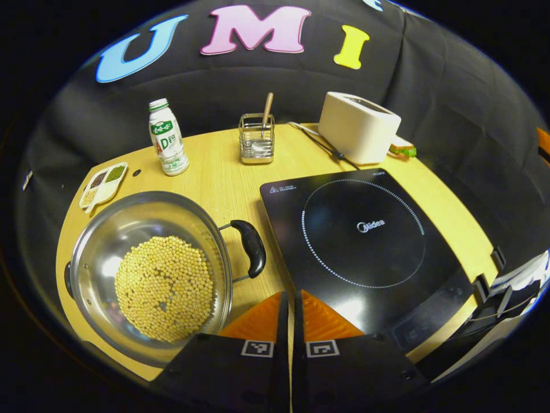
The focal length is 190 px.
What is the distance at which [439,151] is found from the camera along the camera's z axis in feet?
2.278

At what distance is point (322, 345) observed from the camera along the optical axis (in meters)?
0.057

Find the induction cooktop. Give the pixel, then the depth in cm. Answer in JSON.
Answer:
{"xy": [363, 232], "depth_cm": 22.5}

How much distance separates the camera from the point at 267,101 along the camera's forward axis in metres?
0.382

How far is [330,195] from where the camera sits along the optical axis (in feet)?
0.893

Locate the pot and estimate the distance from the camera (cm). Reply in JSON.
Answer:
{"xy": [148, 275], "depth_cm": 21.1}

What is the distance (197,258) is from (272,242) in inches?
4.64

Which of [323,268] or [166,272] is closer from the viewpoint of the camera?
[323,268]

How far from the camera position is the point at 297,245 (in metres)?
0.216

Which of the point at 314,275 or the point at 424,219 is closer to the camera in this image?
the point at 314,275

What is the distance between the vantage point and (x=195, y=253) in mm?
243

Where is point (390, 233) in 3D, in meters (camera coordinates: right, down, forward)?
(0.163, 0.044, 0.220)

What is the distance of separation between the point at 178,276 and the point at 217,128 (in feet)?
1.946

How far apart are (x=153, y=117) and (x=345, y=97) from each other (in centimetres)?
47.6

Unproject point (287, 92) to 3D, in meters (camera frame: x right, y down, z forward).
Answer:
(0.036, -0.474, 0.548)

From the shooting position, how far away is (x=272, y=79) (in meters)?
0.506

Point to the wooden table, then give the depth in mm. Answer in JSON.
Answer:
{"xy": [217, 172], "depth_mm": 398}

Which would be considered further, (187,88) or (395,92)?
(395,92)

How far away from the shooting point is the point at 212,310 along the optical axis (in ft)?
0.613

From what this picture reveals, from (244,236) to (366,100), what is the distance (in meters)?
0.520
